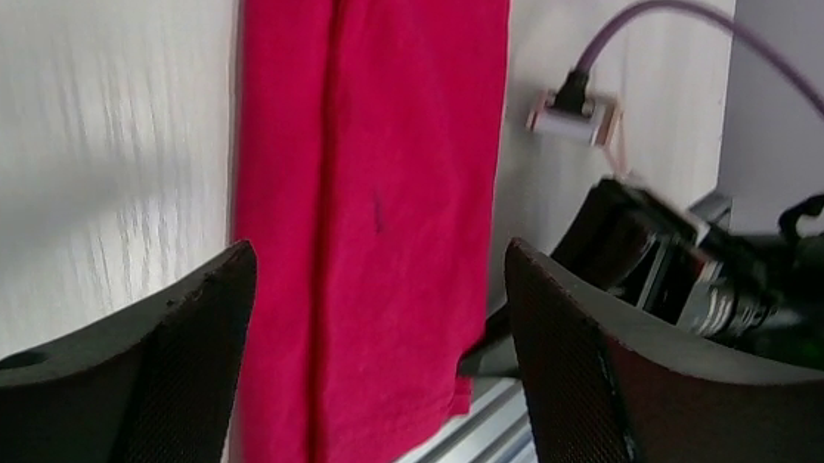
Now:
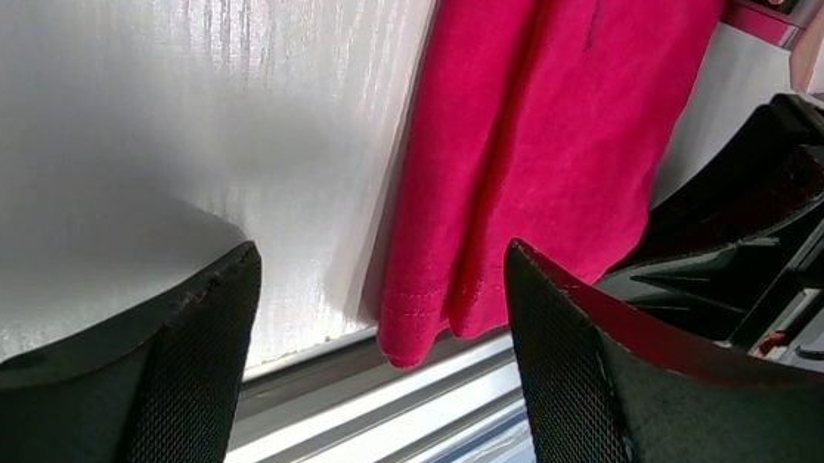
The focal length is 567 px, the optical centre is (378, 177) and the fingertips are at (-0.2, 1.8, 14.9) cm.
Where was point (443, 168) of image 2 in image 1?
[270, 371]
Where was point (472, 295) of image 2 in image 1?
[326, 462]
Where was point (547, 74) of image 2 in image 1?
[346, 264]
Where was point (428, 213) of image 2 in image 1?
[264, 412]
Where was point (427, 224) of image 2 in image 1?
[266, 421]
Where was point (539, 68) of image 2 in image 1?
[336, 263]
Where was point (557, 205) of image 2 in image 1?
[395, 355]
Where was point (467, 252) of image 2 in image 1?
[315, 427]
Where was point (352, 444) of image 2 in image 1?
out of view
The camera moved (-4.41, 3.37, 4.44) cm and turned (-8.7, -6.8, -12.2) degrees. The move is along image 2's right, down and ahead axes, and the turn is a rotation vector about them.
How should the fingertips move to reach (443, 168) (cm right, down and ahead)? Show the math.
Match in image 1: (270, 371)
Lens distortion: small
With the camera's turn undone = (270, 371) rotated by (8.7, 6.8, 12.2) degrees = (313, 258)
Parallax in x = 313 - 443 = -130 px
Pixels from centre = 313 - 378 = -65 px
Depth = (focal length × move right - pixels from centre × move ahead) / parallax = (567 × (-4.41) - (-65) × 4.44) / (-130) = (-2500.47 - (-288.6)) / (-130) = -2211.87 / (-130) = 17.0 cm
Right of the camera = (x - centre x) × depth / focal length = (443 - 378) × 17.0 / 567 = 1.9 cm
Down from the camera = (y - centre y) × depth / focal length = (168 - 177) × 17.0 / 567 = -0.3 cm
Offset = (right, down, depth) - fingertips = (1.9, -0.3, 17.0) - (-0.2, 1.8, 14.9) = (2.1, -2.1, 2.1) cm
Between the fingers? no
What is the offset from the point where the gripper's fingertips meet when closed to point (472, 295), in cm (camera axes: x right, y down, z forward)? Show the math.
Match in image 1: (326, 462)
Lens distortion: small
With the camera's turn undone = (326, 462) rotated by (8.7, 6.8, 12.2) degrees = (348, 351)
Parallax in x = 348 - 472 = -124 px
Pixels from centre = 348 - 378 = -30 px
Depth = (focal length × move right - pixels from centre × move ahead) / parallax = (567 × (-4.41) - (-30) × 4.44) / (-124) = (-2500.47 - (-133.2)) / (-124) = -2367.27 / (-124) = 19.1 cm
Right of the camera = (x - centre x) × depth / focal length = (472 - 378) × 19.1 / 567 = 3.2 cm
Down from the camera = (y - centre y) × depth / focal length = (295 - 177) × 19.1 / 567 = 4.0 cm
Offset = (right, down, depth) - fingertips = (3.2, 4.0, 19.1) - (-0.2, 1.8, 14.9) = (3.4, 2.2, 4.2) cm
Between the fingers? no
